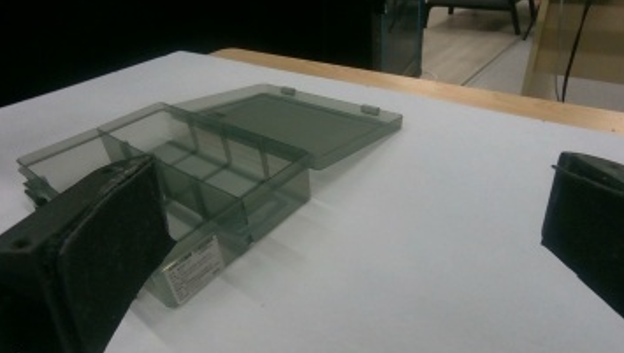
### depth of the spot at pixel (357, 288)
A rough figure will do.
~22 cm

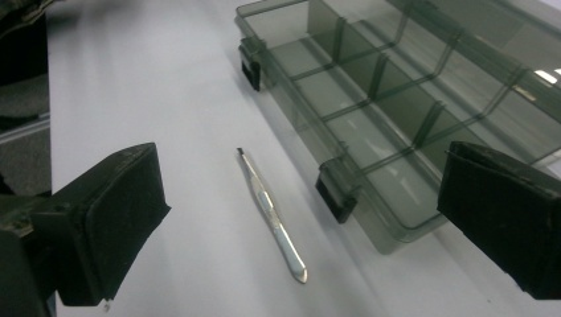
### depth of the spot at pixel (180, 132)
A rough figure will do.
~21 cm

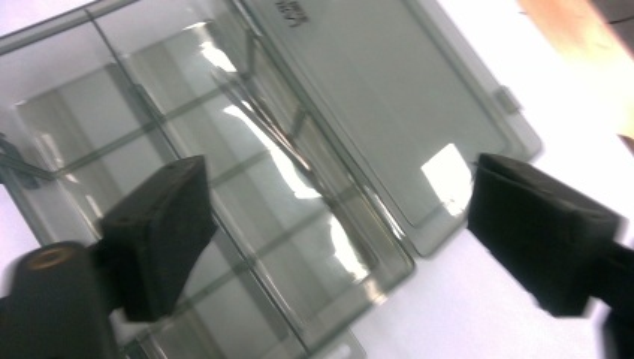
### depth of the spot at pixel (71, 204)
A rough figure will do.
~17 cm

